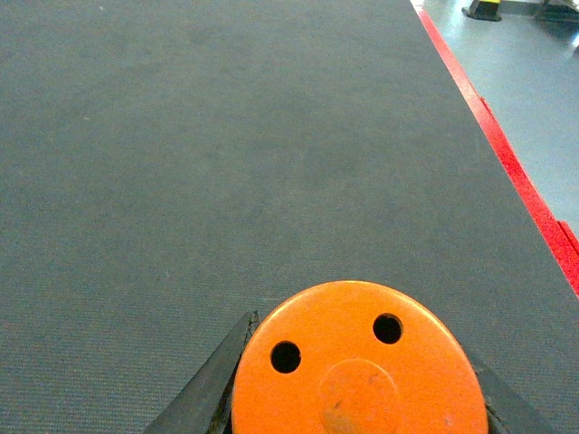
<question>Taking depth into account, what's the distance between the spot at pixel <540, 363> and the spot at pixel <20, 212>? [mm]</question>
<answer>445</answer>
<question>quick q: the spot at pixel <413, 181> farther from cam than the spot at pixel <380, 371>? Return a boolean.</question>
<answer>true</answer>
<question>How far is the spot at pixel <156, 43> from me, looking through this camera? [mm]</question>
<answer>599</answer>
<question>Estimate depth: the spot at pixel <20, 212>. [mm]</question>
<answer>322</answer>
